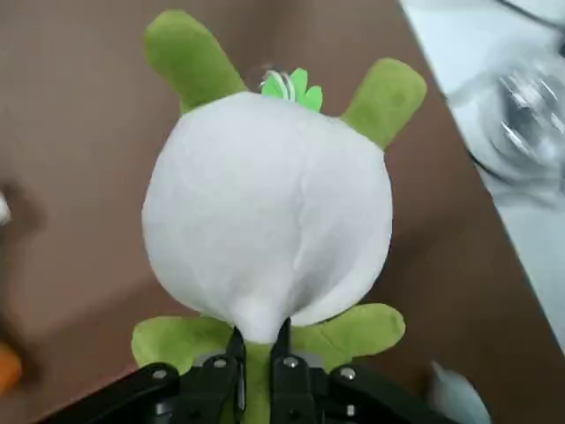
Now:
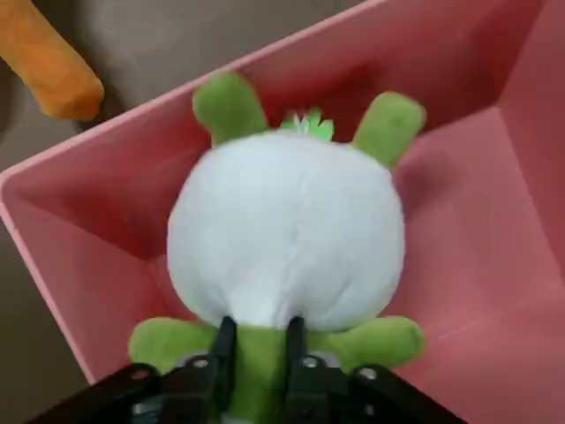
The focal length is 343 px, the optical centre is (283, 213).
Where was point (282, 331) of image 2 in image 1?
moved
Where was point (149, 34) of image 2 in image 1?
[56, 315]
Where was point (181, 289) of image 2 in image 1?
moved
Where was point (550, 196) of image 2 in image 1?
hidden
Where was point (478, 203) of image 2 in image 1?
hidden
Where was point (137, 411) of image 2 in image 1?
on the gripper
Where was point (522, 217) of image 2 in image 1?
hidden
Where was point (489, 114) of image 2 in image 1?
hidden
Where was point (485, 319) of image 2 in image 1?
out of view
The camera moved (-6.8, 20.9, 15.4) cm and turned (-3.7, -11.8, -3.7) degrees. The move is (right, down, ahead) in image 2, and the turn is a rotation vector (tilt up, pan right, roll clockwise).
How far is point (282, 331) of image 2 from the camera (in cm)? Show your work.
Match in image 1: it moved, so can't triangulate
Estimated depth: about 12.6 cm
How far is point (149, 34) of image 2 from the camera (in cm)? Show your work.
Match in image 1: (56, 315)
Lens distortion: small
Corrected for the turn = (56, 315) rotated by (3.7, 11.8, 3.7) degrees = (144, 271)
Parallax in y = 271 - 34 = 237 px
Pixels from centre = 271 - 213 = 58 px
Depth = (focal length * move down - pixels from centre * move ahead) / parallax = (343 * 20.9 - 58 * 15.4) / 237 = (7168.7 - 893.2) / 237 = 6275.5 / 237 = 26.5 cm
